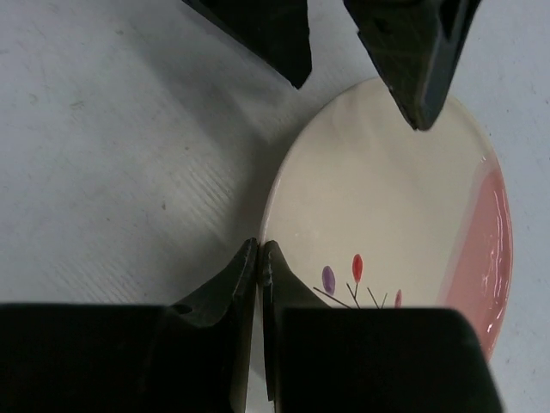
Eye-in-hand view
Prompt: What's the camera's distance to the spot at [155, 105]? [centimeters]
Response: 18.2 centimeters

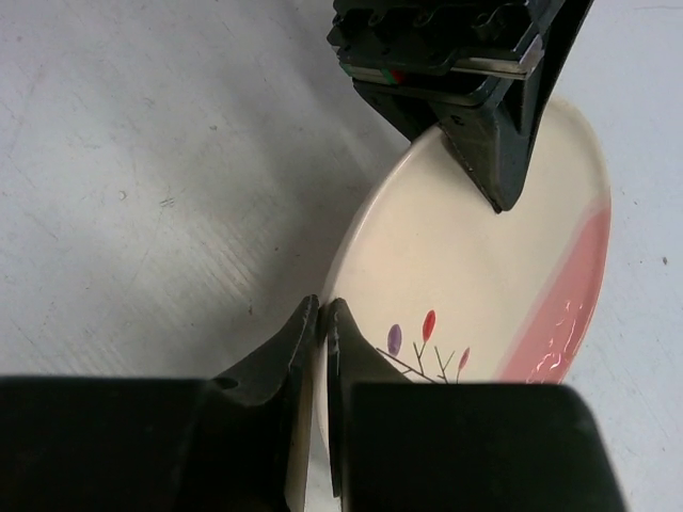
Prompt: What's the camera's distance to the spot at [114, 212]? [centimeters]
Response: 19.3 centimeters

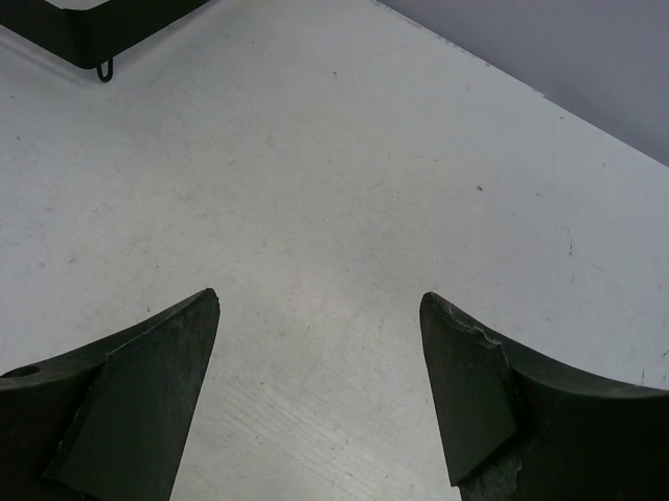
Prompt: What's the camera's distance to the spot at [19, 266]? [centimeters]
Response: 28.4 centimeters

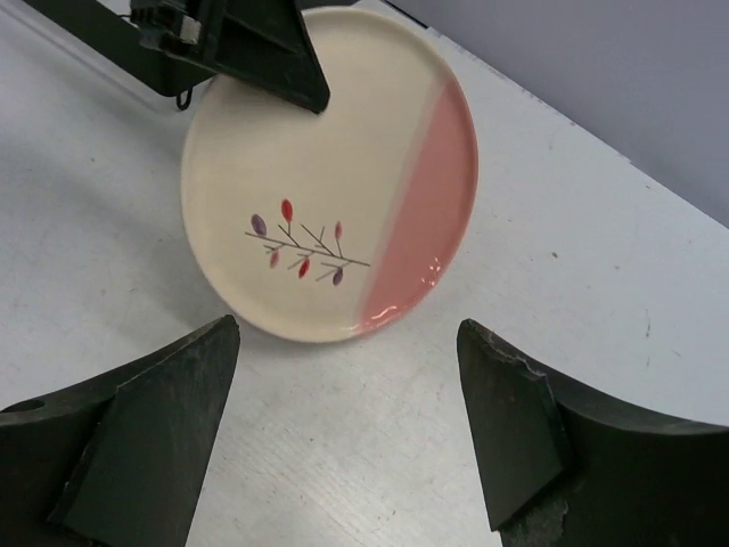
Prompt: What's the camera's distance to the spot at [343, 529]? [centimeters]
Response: 27.6 centimeters

